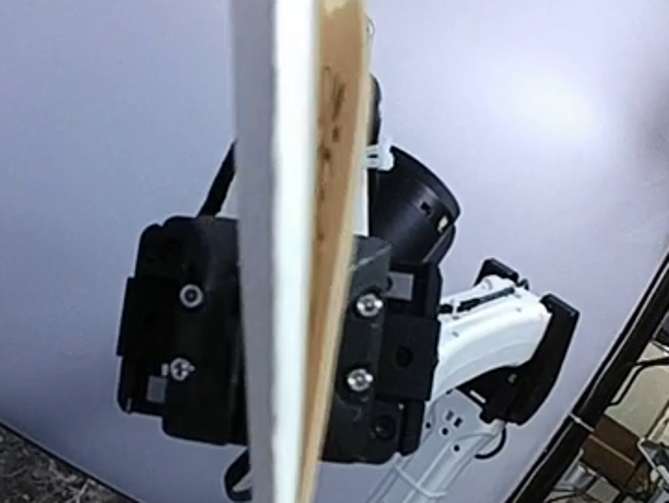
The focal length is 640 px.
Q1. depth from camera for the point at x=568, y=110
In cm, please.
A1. 75.2

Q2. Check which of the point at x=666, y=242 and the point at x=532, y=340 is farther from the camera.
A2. point at x=666, y=242

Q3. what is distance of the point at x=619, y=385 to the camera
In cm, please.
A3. 79.5

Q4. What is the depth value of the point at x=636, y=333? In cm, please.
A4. 78.8

